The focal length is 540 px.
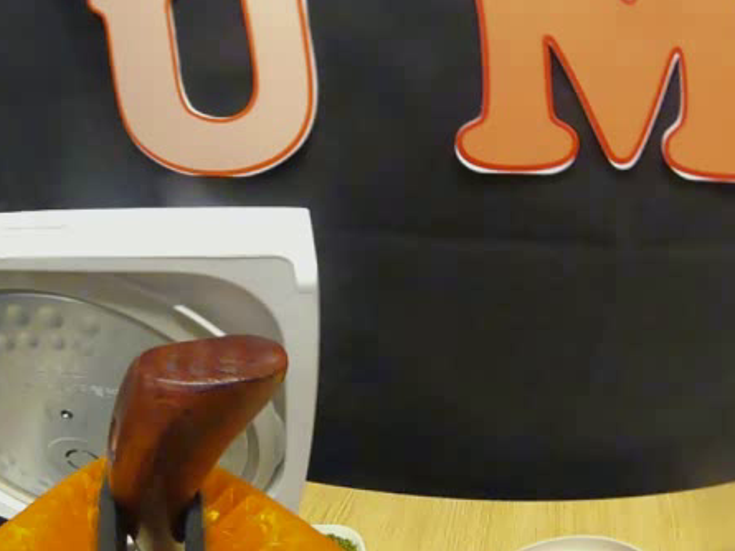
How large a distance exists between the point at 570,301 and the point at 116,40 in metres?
0.614

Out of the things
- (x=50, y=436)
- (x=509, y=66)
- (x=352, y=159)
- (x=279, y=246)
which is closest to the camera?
(x=279, y=246)

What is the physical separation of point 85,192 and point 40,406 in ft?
1.572

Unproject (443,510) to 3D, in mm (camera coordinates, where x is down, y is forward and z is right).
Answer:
(289, 539, 111)

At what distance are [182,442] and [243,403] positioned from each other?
1.5 cm

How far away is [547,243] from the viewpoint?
53.0cm

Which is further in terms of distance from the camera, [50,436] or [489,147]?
[489,147]

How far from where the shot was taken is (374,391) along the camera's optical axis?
2.051ft

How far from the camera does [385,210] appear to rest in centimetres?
55.0

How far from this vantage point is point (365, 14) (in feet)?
1.563

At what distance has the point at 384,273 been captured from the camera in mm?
574

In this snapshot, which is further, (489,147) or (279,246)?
(489,147)

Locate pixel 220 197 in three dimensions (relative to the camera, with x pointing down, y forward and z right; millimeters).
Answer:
(-100, 571, -164)

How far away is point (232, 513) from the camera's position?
0.358 feet

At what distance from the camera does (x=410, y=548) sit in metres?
0.480

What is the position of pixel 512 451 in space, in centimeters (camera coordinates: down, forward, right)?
(23.9, 61.0, 19.9)

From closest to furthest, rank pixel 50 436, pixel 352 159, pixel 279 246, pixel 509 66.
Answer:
pixel 279 246 < pixel 50 436 < pixel 509 66 < pixel 352 159

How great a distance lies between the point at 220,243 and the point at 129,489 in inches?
3.90

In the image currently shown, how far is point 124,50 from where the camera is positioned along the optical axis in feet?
1.699

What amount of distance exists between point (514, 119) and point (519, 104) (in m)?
0.017

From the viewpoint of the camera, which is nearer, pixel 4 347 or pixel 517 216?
pixel 4 347

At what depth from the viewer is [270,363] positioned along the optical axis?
0.096m

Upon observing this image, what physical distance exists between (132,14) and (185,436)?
0.600 m
